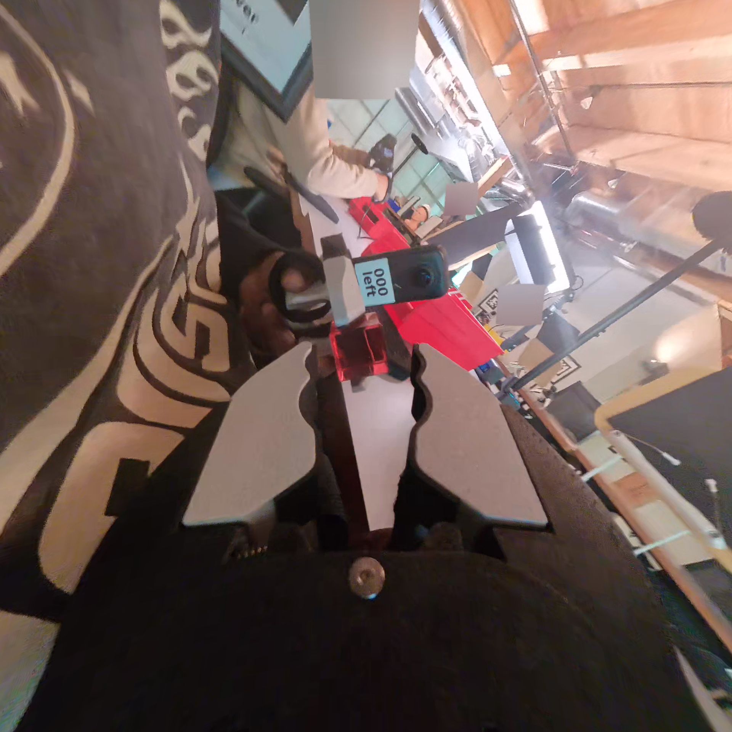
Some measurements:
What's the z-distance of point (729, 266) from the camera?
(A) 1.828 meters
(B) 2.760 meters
B
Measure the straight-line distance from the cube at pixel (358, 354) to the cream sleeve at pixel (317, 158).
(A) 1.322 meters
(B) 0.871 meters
B
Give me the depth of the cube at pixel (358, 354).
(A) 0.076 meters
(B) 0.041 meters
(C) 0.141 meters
C
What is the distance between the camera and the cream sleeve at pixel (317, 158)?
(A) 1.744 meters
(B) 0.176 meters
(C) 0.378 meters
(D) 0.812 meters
D
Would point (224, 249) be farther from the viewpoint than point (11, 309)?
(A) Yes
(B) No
A
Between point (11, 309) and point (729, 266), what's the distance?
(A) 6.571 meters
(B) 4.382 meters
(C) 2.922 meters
B
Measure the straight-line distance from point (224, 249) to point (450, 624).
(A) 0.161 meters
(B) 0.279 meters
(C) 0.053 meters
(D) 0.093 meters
B
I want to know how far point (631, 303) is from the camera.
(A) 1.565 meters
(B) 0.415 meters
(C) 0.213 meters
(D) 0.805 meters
A
